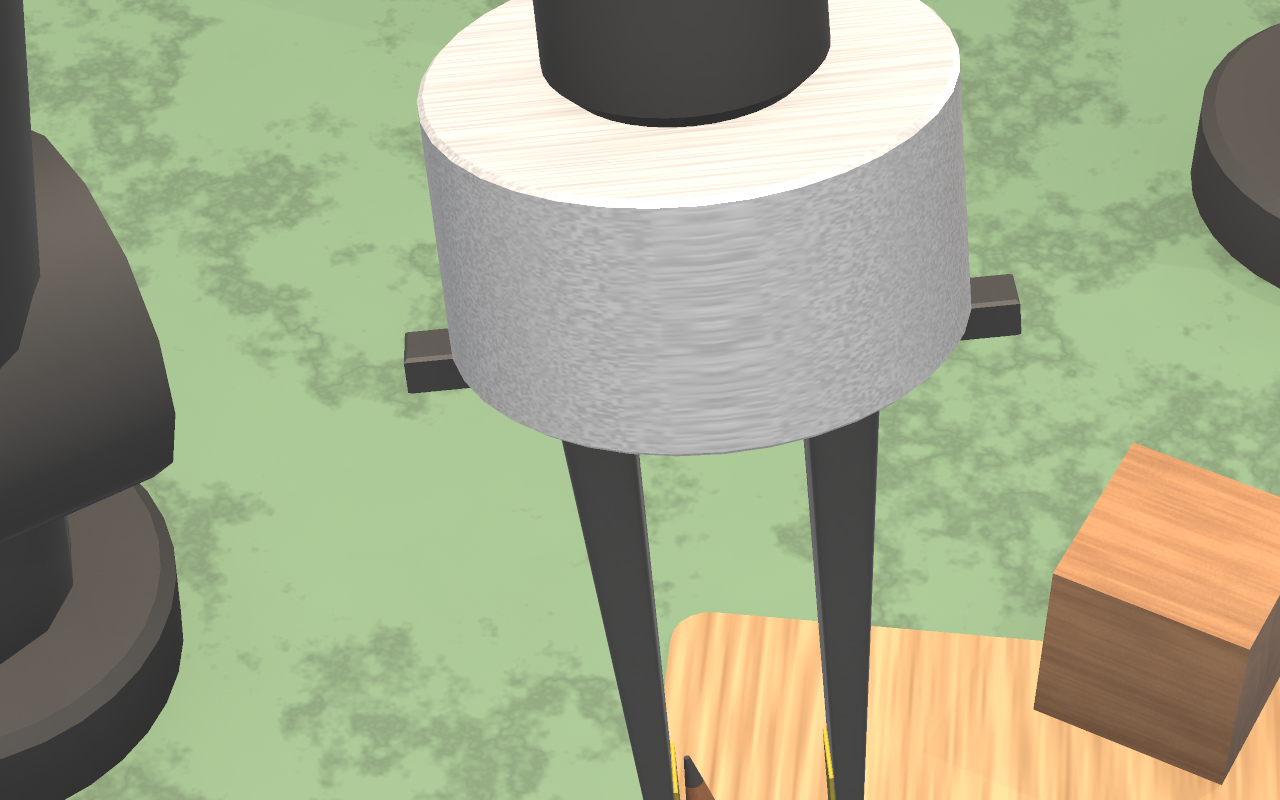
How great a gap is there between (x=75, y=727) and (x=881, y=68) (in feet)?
1.72

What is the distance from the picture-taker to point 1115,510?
0.98 meters

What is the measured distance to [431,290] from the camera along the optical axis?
1.13 meters

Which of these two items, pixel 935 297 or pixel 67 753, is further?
pixel 67 753

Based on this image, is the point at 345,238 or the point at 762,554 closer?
the point at 762,554

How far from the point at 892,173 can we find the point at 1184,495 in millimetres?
531

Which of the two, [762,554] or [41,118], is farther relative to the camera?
[41,118]

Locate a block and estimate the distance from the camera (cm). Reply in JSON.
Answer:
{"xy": [1167, 615], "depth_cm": 95.5}

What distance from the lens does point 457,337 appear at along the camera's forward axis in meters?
0.50

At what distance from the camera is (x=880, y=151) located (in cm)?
46.9

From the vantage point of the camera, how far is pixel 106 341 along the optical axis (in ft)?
2.98

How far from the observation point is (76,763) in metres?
0.97

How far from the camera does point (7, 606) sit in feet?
3.14

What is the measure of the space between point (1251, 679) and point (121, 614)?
0.31 meters

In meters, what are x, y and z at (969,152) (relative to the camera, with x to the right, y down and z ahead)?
(0.109, -0.082, 1.180)

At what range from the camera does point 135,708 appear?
98.0 centimetres

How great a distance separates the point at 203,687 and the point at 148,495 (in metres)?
0.06

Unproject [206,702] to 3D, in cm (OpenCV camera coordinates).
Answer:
(-12.3, 8.6, 100.6)
